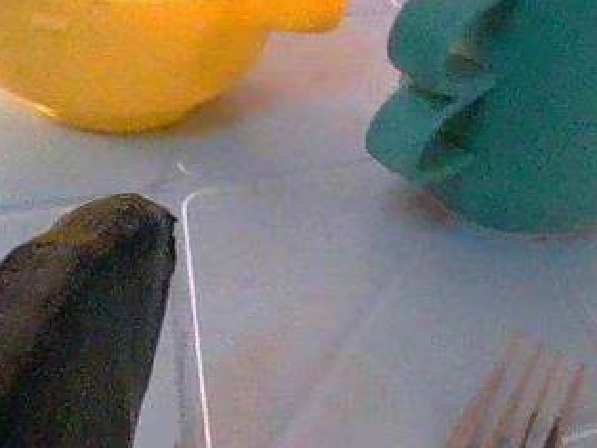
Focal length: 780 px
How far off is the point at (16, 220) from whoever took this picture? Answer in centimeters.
20.7

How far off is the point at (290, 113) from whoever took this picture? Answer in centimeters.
26.3

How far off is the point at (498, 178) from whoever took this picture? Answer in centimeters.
20.0

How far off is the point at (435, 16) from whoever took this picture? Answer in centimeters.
16.1

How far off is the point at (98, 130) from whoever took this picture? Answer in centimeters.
24.1

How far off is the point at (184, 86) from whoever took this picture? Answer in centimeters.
22.1

